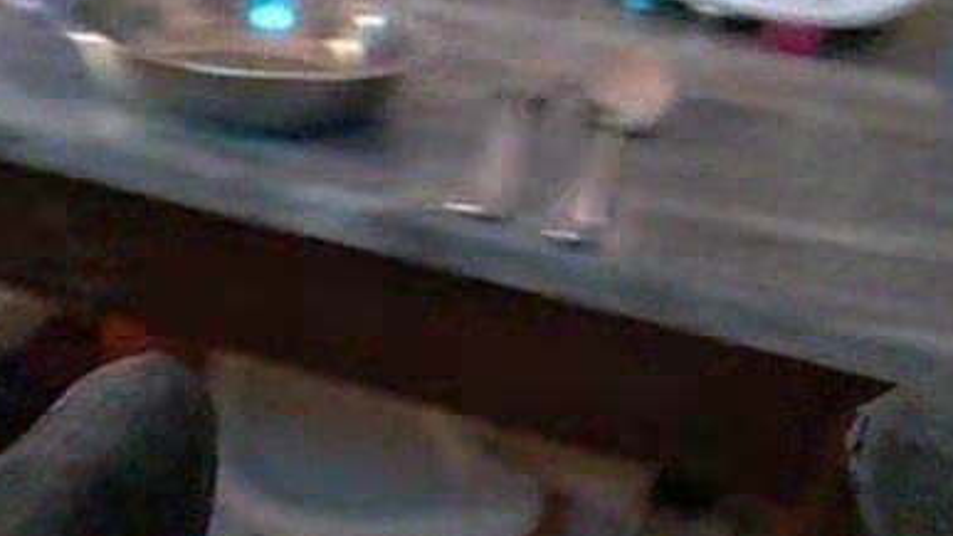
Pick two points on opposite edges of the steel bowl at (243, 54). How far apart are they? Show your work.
Real size ≈ 12.9 cm
Edge pixels: (71, 35), (402, 72)
Size in the image = √((402 - 71)² + (72 - 35)²) = 333 px
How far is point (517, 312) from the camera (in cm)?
34.8
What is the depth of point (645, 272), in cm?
33.7
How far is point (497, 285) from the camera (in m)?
0.345
